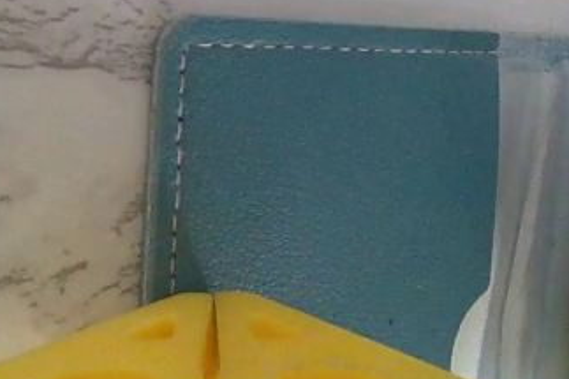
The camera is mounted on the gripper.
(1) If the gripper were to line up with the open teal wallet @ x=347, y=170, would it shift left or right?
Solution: right
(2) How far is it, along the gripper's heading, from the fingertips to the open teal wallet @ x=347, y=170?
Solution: 1.7 cm
